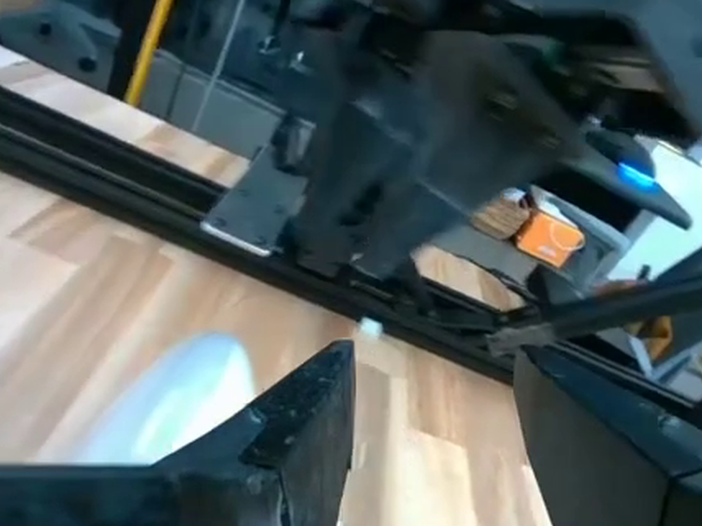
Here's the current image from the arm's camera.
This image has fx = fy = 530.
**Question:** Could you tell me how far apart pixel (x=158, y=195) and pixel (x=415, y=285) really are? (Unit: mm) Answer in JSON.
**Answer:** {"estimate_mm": 202}

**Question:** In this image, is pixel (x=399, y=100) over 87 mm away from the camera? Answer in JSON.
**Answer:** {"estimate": true}

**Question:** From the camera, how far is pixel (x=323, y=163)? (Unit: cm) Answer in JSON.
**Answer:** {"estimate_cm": 21.6}

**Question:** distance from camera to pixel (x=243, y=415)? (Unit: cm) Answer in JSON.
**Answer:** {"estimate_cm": 7.2}

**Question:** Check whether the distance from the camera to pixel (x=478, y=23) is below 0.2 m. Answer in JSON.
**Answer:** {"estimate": true}

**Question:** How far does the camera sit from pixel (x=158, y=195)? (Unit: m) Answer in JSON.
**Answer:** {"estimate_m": 0.383}

